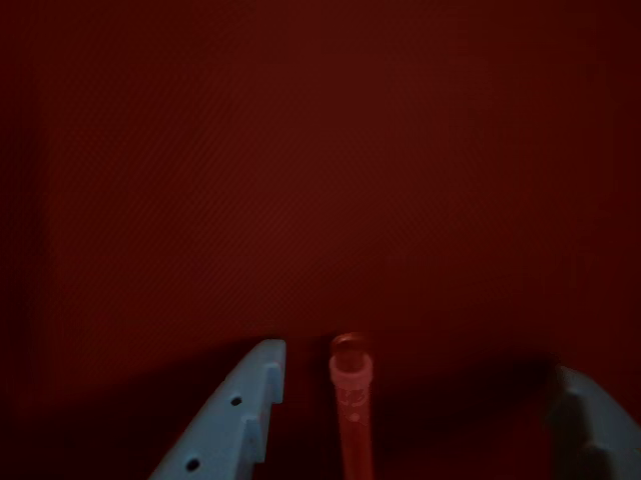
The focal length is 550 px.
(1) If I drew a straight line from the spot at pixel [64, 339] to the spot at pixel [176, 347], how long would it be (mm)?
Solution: 30 millimetres
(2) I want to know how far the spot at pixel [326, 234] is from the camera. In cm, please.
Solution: 11.5 centimetres
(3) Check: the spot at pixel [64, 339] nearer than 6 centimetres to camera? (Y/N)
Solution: N
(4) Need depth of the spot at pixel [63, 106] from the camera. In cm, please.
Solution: 9.7 centimetres
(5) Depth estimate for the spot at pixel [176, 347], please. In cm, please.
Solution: 12.0 centimetres
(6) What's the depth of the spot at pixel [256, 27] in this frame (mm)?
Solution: 99 millimetres
